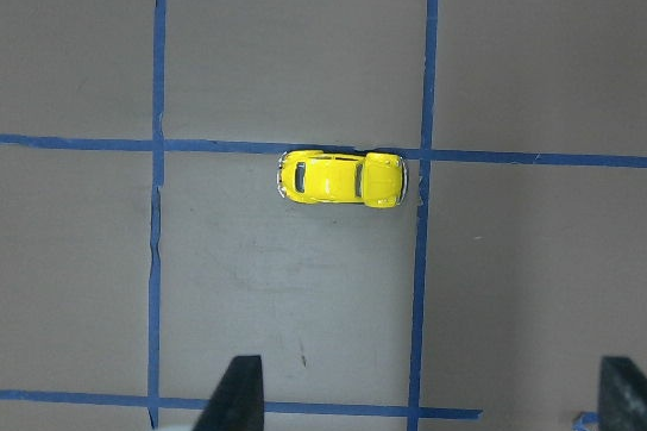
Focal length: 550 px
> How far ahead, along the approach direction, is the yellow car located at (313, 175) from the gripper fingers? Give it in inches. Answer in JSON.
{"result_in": 12.0}
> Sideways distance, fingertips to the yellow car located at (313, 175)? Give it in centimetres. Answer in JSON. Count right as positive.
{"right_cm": -7.4}
